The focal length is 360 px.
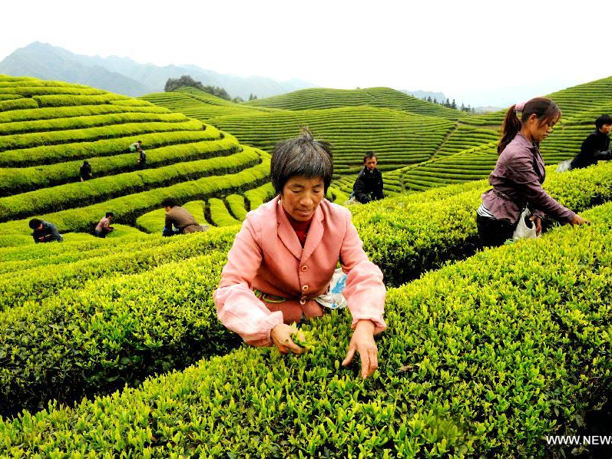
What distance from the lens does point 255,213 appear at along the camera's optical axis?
9.46 ft

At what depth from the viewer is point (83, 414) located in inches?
108

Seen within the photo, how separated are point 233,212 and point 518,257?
2672cm

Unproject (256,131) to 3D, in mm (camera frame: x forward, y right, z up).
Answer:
(61331, -8148, 16375)

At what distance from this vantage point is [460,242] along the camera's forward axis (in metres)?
6.54

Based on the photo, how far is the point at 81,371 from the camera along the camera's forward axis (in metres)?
4.28

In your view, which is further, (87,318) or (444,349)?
(87,318)

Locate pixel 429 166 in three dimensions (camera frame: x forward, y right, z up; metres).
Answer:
(42.13, 14.48, 7.31)

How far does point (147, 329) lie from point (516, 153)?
507 cm

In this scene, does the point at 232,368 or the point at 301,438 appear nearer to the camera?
the point at 301,438

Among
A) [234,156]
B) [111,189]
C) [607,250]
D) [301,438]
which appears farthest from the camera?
[234,156]

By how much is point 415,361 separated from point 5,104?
42.2 m

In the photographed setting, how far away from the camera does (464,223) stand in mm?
6799

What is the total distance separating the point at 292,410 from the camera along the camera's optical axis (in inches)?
99.2

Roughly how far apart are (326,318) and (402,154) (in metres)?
50.9

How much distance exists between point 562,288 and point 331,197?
3193 centimetres

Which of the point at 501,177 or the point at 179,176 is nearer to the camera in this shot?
the point at 501,177

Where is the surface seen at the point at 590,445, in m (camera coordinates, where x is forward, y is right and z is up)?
(3.03, 2.43, -1.84)

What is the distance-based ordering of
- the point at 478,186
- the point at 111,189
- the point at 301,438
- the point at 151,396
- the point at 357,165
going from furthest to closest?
the point at 357,165, the point at 111,189, the point at 478,186, the point at 151,396, the point at 301,438

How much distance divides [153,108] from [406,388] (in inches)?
1877

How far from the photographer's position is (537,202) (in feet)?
15.0

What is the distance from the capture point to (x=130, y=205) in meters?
27.3

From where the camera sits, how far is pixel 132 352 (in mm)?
4436
